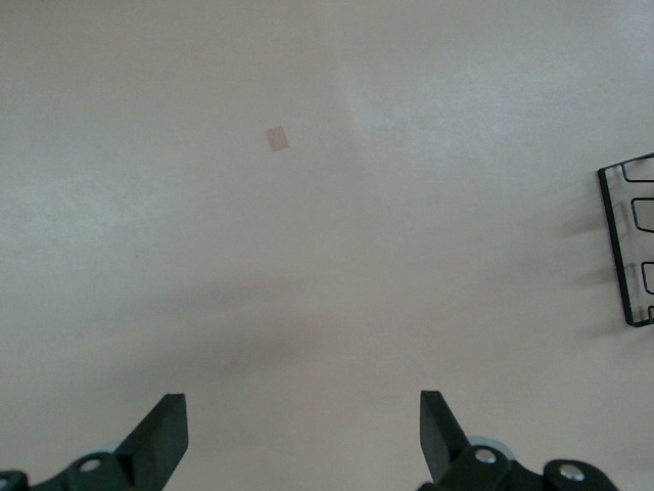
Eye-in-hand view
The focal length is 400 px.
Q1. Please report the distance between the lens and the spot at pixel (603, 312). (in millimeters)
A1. Around 557 mm

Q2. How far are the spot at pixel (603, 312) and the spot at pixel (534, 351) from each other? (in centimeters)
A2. Around 11.0 cm

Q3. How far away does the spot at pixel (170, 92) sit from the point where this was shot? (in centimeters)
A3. Around 52.0 cm

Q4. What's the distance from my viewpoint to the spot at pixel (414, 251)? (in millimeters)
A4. Around 547 mm

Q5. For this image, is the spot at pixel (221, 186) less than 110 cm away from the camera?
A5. Yep

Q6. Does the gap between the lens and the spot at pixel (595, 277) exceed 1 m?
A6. Nope

